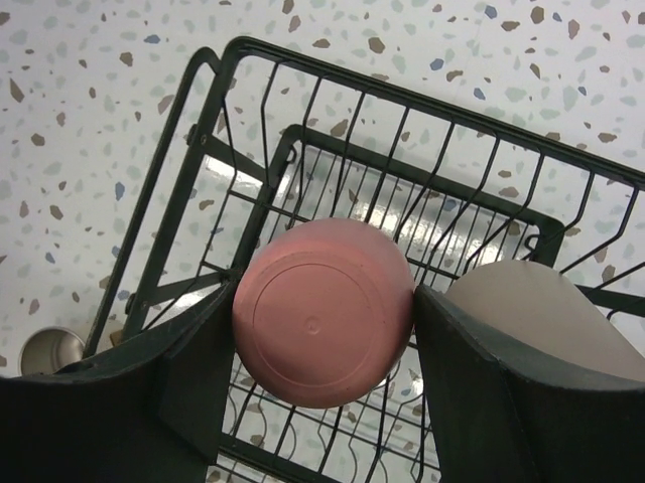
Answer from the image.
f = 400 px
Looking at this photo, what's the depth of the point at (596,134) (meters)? Roughly 0.42 m.
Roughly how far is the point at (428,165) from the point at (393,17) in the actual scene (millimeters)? Roughly 172 mm.
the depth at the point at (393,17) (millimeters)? Roughly 441 mm.
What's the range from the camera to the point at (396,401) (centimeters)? Roughly 44 cm.
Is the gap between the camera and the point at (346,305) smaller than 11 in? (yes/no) Yes.
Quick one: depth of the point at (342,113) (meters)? Roughly 0.45 m.
